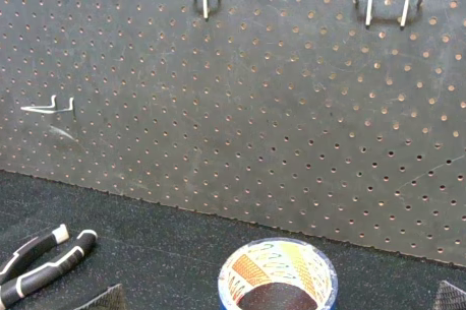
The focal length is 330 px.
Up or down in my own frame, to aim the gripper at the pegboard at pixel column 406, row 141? down
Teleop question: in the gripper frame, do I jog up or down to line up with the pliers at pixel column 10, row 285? down
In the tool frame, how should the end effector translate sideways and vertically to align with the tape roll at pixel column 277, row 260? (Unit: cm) 0.6 cm to the left and 10.8 cm down
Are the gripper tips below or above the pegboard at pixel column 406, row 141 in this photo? below
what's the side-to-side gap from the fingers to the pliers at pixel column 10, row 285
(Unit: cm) 22.9 cm to the left
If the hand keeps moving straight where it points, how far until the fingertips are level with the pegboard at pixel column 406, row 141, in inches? 8.8 in
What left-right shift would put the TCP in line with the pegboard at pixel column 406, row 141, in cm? 11.3 cm to the right
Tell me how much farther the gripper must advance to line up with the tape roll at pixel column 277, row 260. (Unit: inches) 5.4 in
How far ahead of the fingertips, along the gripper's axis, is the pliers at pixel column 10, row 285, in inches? 5.0 in
